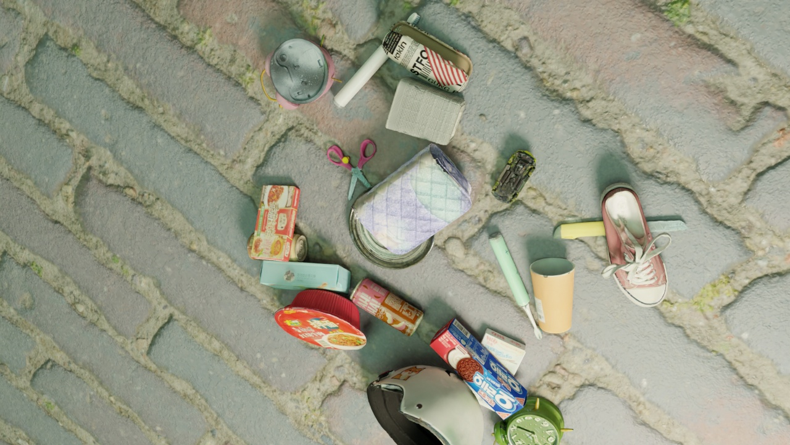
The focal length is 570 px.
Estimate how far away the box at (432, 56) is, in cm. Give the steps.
Endpoints: (386, 34), (468, 80)
Real size ≈ 16.3 cm
Apparent size = √((468 - 386)² + (80 - 34)²) = 94 px
Distance = focal length × real size / apparent size = 570 × 16.3 / 94 = 98.8 cm
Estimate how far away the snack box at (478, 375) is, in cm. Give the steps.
Endpoints: (440, 329), (517, 411)
Real size ≈ 21.8 cm
Apparent size = √((517 - 440)² + (411 - 329)²) = 112 px
Distance = focal length × real size / apparent size = 570 × 21.8 / 112 = 110.9 cm
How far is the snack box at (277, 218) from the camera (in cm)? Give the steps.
Endpoints: (279, 185), (268, 260)
Real size ≈ 15.4 cm
Apparent size = √((279 - 268)² + (260 - 185)²) = 76 px
Distance = focal length × real size / apparent size = 570 × 15.4 / 76 = 115.5 cm
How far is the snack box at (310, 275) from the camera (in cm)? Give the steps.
Endpoints: (260, 274), (350, 279)
Real size ≈ 18.6 cm
Apparent size = √((350 - 260)² + (279 - 274)²) = 90 px
Distance = focal length × real size / apparent size = 570 × 18.6 / 90 = 117.8 cm
